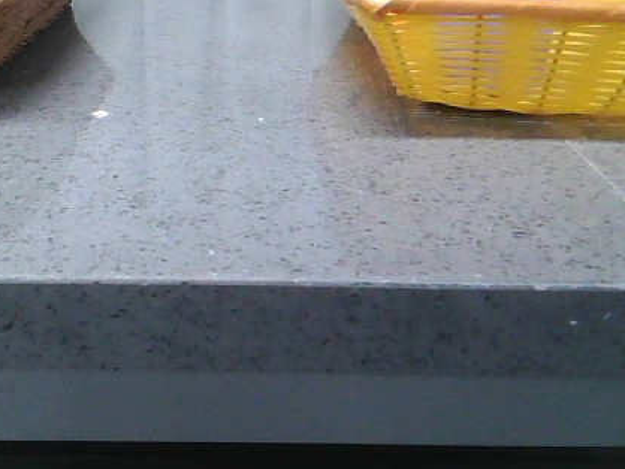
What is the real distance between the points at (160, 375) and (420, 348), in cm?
10.1
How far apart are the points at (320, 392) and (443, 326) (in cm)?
6.3
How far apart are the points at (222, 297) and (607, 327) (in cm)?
13.4
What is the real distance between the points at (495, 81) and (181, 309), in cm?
20.4
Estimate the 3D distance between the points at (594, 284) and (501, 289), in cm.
3.1
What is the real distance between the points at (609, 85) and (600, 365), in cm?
15.3
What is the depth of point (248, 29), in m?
0.859
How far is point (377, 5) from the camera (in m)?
0.325
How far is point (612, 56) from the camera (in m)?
0.343
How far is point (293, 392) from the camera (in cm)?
29.3
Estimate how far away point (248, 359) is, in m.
0.263
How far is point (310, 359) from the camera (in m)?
0.262
